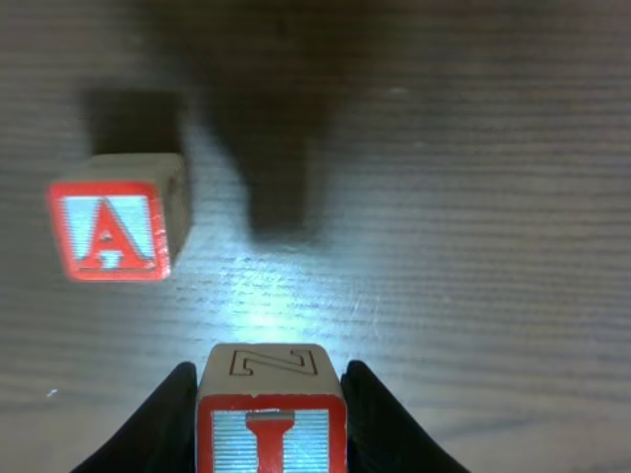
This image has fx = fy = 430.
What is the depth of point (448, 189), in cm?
13.6
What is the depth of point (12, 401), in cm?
18.2
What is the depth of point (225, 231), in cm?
14.5
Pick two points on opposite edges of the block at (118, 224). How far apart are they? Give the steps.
Physical span ≈ 3.8 cm
Edges: (118, 154), (118, 280)
Apparent span = 280 - 154 = 126 px
